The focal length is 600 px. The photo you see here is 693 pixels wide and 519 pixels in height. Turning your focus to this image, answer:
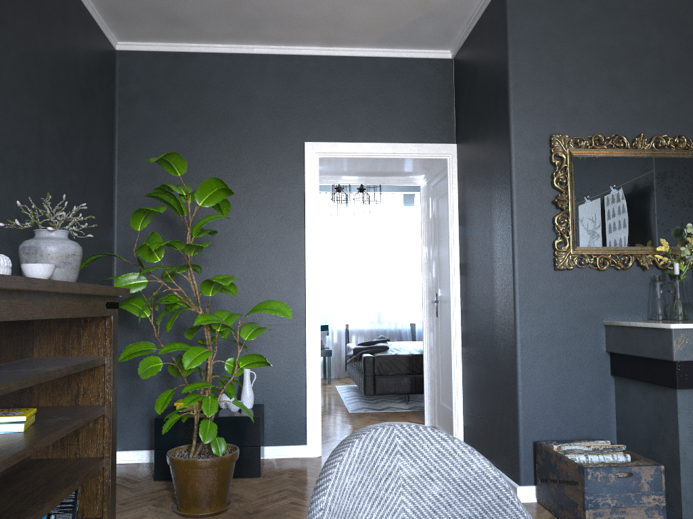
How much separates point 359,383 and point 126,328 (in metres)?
2.93

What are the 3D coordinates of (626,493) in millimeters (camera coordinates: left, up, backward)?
(-1266, -1018, -2715)

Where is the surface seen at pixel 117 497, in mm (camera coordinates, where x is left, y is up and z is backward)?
(1297, -1296, -3398)

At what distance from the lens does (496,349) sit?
3645mm

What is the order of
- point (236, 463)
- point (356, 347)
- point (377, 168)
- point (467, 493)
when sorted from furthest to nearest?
point (356, 347) → point (377, 168) → point (236, 463) → point (467, 493)

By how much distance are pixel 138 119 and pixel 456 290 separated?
8.63 feet

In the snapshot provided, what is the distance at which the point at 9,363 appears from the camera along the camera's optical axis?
2502mm

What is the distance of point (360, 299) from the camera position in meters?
8.98

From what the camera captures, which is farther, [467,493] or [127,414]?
[127,414]

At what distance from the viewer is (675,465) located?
2.82 meters

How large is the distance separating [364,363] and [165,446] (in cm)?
274

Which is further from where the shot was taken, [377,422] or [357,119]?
[377,422]

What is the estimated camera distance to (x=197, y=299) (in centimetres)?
324

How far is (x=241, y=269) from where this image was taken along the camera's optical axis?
4.34m

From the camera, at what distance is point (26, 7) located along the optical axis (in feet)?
9.51

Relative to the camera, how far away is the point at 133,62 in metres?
4.36

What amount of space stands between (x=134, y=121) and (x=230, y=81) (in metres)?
0.75

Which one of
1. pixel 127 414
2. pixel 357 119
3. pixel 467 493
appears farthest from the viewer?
pixel 357 119

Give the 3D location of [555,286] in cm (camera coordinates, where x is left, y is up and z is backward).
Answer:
(-117, -10, -336)

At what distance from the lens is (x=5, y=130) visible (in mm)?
2672

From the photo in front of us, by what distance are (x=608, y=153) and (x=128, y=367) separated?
11.2ft

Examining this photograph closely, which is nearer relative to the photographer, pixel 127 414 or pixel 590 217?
pixel 590 217

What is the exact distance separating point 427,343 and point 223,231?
2118 millimetres
